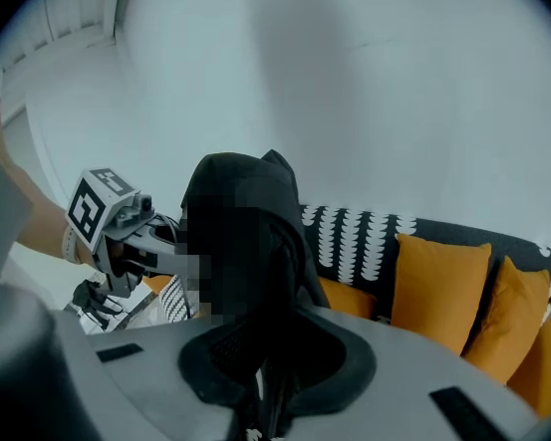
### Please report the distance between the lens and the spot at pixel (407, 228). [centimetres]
Roughly 26.4 centimeters

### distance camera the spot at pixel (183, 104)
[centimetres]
Roughly 57.1 centimeters

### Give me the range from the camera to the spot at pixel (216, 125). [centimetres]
Roughly 53.3 centimeters

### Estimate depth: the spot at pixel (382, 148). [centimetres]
Roughly 25.4 centimeters

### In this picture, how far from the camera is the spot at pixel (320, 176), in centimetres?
Roughly 39.6 centimeters

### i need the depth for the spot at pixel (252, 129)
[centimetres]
Roughly 44.7 centimeters

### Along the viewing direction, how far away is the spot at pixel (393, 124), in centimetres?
Roughly 21.3 centimeters

